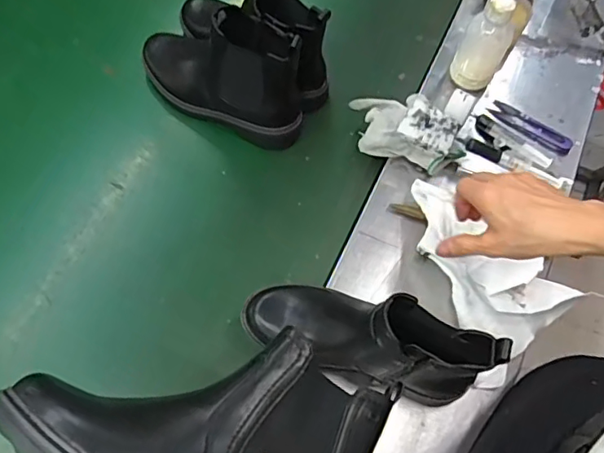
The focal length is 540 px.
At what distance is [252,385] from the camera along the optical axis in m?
0.363

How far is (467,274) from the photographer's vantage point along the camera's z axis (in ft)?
1.909

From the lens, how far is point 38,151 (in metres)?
0.729

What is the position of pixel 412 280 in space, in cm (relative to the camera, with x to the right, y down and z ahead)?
(13.1, 6.4, 63.3)

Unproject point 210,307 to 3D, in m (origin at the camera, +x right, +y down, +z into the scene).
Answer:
(-0.110, 0.097, 0.644)

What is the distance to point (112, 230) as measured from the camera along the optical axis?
0.686 m

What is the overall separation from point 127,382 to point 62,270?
165mm

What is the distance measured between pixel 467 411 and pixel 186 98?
53.5 cm

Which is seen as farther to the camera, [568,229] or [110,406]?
[568,229]

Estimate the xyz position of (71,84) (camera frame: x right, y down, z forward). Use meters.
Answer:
(-0.333, -0.206, 0.775)

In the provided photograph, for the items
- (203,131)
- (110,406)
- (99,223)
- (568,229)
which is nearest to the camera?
(110,406)

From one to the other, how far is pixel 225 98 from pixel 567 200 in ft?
1.462

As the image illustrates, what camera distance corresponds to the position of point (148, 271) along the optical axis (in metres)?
0.666

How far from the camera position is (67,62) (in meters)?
0.792

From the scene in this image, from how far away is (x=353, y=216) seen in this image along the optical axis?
69.4 cm

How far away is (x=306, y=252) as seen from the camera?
684mm

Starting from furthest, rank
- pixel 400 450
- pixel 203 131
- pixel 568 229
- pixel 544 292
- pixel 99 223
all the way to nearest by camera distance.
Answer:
pixel 203 131
pixel 99 223
pixel 544 292
pixel 400 450
pixel 568 229

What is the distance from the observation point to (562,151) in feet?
2.389

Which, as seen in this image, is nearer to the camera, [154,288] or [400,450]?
[400,450]

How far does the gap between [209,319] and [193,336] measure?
2.6 cm

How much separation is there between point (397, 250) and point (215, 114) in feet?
1.029

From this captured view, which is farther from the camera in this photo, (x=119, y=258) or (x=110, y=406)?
(x=119, y=258)

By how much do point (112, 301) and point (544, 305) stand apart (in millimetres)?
500
